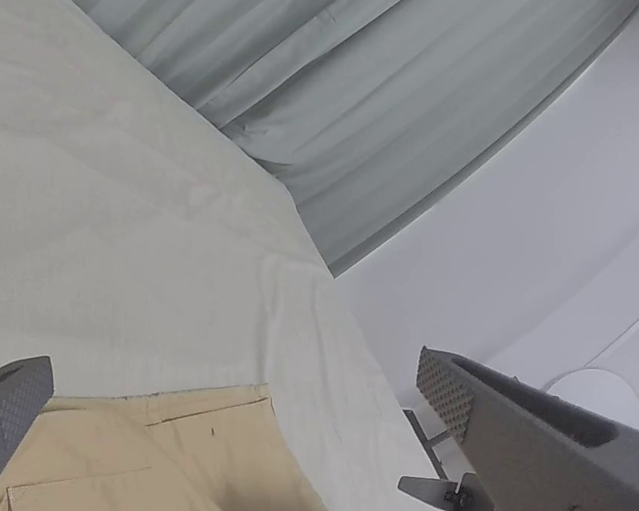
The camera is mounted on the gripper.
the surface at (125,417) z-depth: 28.6 cm
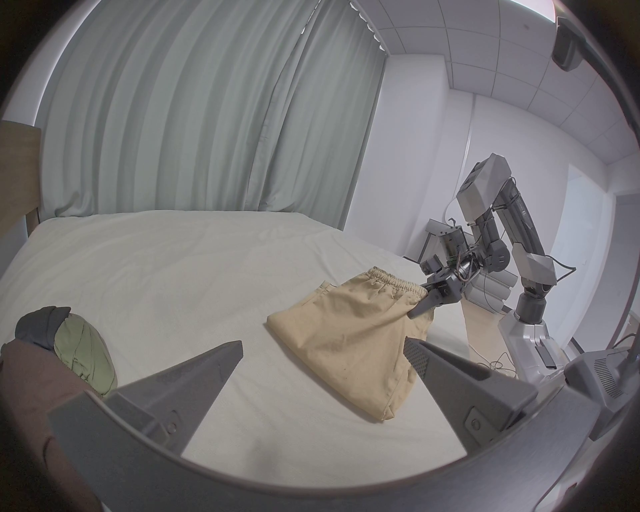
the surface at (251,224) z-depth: 91.0 cm
